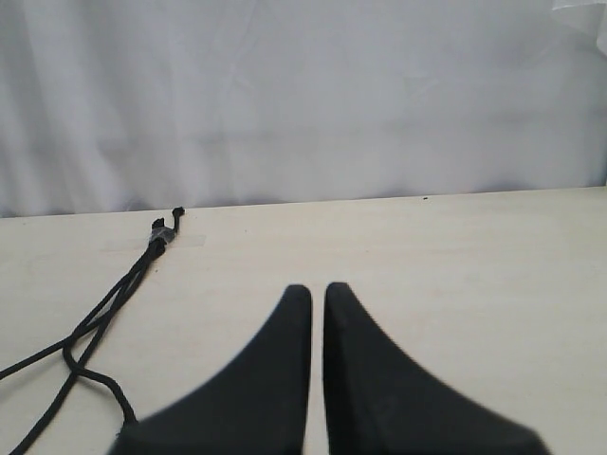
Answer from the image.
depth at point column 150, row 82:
68.3cm
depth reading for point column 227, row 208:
75.7cm
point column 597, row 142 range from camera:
70.8cm
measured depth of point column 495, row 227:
62.6cm
